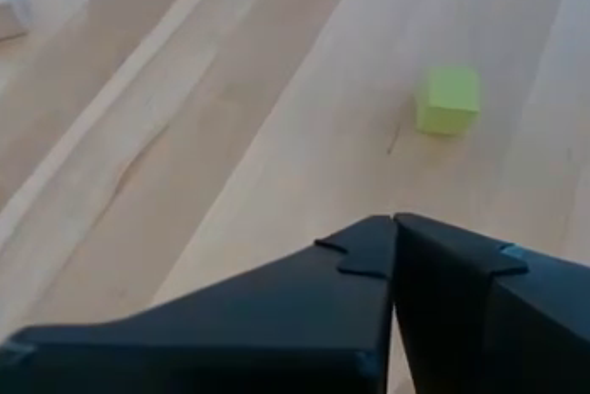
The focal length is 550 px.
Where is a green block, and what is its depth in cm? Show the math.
Position in the image: (448, 101)
Opposite edges: (446, 67), (446, 135)
Size in the image = 135 - 67 = 68 px
Actual size ≈ 4.3 cm
Distance = focal length × actual size / size in the image = 550 × 4.3 / 68 = 34.8 cm
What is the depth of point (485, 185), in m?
0.332
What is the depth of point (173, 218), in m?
0.300
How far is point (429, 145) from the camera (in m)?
0.340
